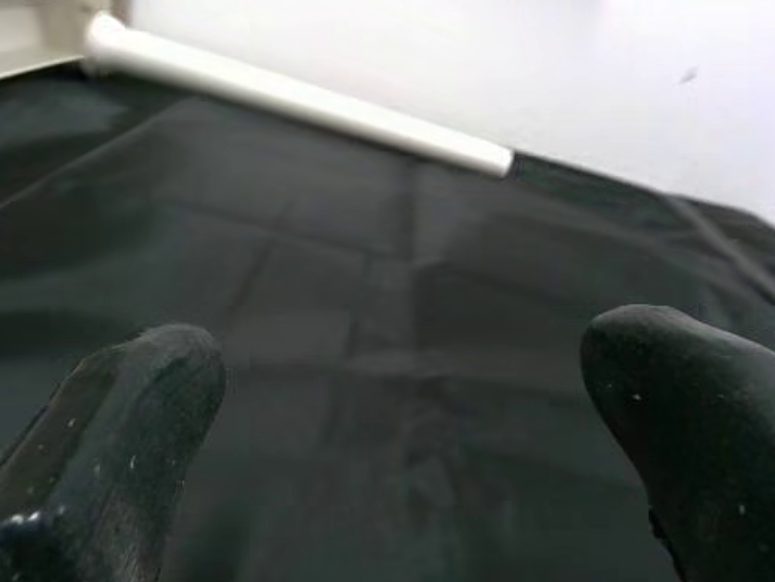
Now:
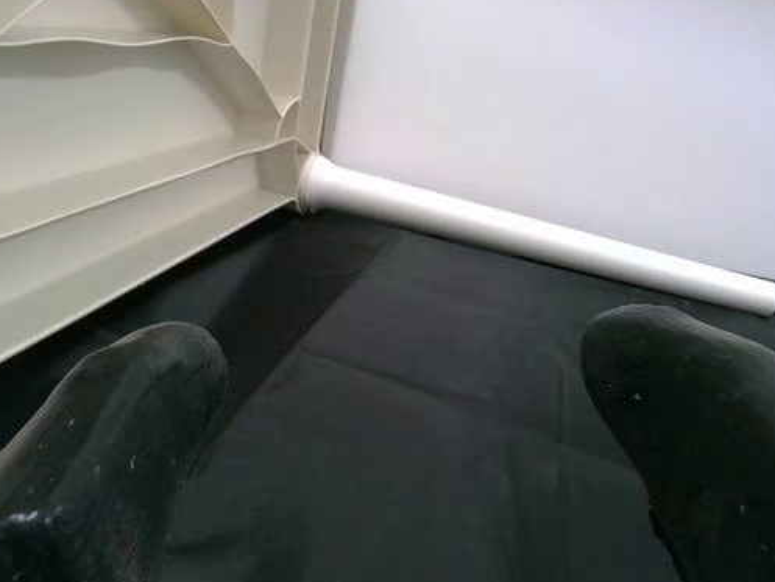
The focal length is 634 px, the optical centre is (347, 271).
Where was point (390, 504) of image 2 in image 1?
[99, 267]
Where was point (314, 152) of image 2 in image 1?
[102, 11]
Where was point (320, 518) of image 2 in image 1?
[32, 271]
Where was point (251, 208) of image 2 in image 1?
[30, 60]
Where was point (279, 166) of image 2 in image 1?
[62, 22]
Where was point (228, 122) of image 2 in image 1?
out of view
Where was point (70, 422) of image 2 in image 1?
on the gripper
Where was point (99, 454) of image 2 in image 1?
on the gripper
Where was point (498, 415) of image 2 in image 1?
[221, 221]
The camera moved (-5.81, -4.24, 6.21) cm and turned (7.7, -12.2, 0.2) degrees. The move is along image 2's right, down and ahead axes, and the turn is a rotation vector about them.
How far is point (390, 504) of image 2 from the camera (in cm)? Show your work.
In image 1: (99, 267)
Lens distortion: small
Without the rotation = (99, 267) rotated by (-7.7, 12.2, -0.2) degrees = (244, 351)
Shift in y = 351 - 504 = -153 px
Pixels from centre = 351 - 271 = 80 px
Depth = (focal length · move down - pixels from centre · move ahead) / shift = (634 · (-4.24) - 80 · 6.21) / (-153) = (-2688.16 - 496.8) / (-153) = -3184.96 / (-153) = 20.8 cm
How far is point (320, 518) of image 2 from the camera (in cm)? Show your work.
In image 1: (32, 271)
Lens distortion: small
Without the rotation = (32, 271) rotated by (-7.7, 12.2, -0.2) degrees = (185, 355)
Shift in y = 355 - 518 = -163 px
Pixels from centre = 355 - 271 = 84 px
Depth = (focal length · move down - pixels from centre · move ahead) / shift = (634 · (-4.24) - 84 · 6.21) / (-163) = (-2688.16 - 521.64) / (-163) = -3209.8 / (-163) = 19.7 cm
